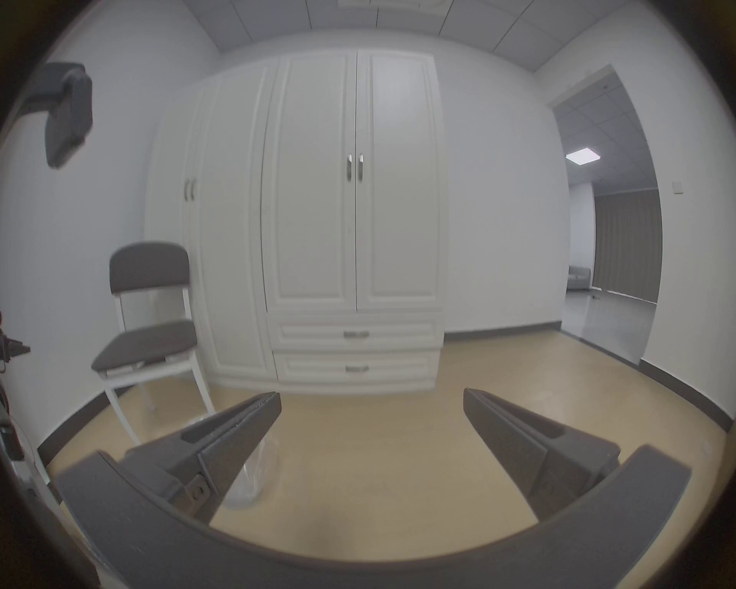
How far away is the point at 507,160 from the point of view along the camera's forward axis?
3.990ft

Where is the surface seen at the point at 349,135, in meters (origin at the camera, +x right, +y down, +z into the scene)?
(-0.077, -0.665, 0.688)

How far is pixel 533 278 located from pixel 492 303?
1.600ft

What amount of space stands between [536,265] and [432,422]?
1.585m

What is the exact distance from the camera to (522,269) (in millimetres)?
1409

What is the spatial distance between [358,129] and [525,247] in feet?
5.085

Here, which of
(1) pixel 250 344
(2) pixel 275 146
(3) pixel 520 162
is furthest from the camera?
(3) pixel 520 162

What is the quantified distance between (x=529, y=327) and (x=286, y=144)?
7.331 feet

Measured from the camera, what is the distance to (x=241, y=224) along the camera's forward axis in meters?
0.738

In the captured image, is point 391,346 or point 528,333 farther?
point 528,333

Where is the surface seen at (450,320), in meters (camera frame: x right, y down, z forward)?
(0.634, 0.196, 1.452)

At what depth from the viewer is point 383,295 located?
2.745 ft

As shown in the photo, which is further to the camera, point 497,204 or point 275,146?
point 497,204

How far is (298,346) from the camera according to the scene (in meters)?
0.851

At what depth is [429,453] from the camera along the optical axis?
23.10 inches

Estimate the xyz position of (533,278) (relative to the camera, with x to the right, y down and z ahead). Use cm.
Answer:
(145.0, -14.8, 143.1)

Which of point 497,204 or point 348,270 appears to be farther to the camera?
point 497,204

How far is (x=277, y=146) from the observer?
67.9 centimetres

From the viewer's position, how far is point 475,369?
1.115 meters

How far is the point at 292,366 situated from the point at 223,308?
0.430 meters

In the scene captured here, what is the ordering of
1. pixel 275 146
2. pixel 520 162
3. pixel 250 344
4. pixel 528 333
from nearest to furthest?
pixel 275 146
pixel 250 344
pixel 520 162
pixel 528 333

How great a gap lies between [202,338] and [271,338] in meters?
0.425

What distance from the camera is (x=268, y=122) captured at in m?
0.649
